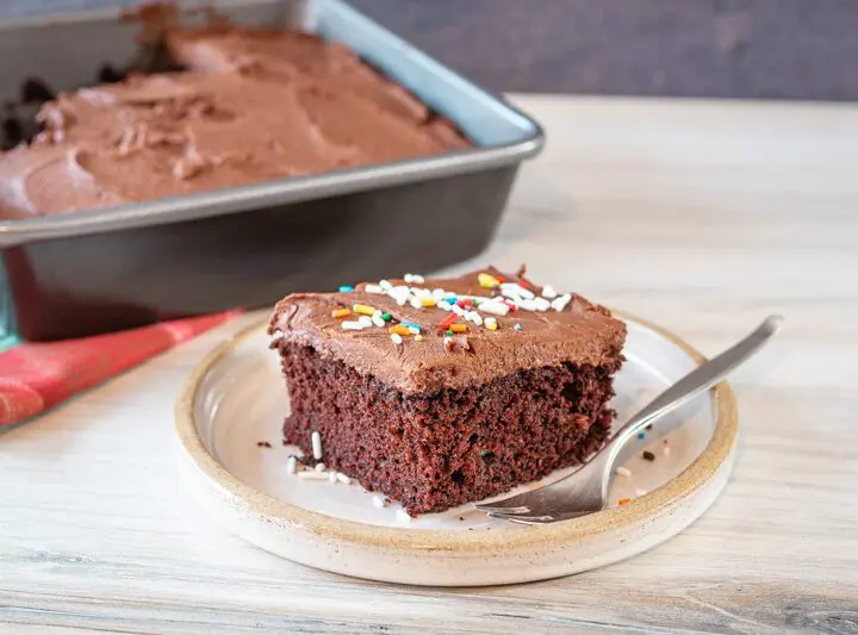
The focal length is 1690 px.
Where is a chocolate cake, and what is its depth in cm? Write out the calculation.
Pixel: (448, 383)
Edges: (286, 383), (610, 385)
Size in the image = sqrt((610 - 286)^2 + (385 - 383)^2) = 324 px
Actual size: about 9.3 cm
Depth = focal length * actual size / size in the image = 1690 * 9.3 / 324 = 48.5 cm
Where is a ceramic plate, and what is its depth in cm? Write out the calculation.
Pixel: (458, 535)
Edges: (186, 473), (725, 483)
Size in the image = sqrt((725 - 186)^2 + (483 - 473)^2) = 539 px
Actual size: about 15.2 cm
Depth = focal length * actual size / size in the image = 1690 * 15.2 / 539 = 47.7 cm
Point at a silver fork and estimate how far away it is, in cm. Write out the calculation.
Pixel: (601, 464)
Edges: (522, 523), (782, 318)
Size in the image = sqrt((782 - 522)^2 + (523 - 318)^2) = 331 px
Actual size: about 9.5 cm
Depth = focal length * actual size / size in the image = 1690 * 9.5 / 331 = 48.5 cm
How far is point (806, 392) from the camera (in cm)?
56.1
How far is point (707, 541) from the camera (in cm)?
47.4
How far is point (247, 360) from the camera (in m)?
0.543
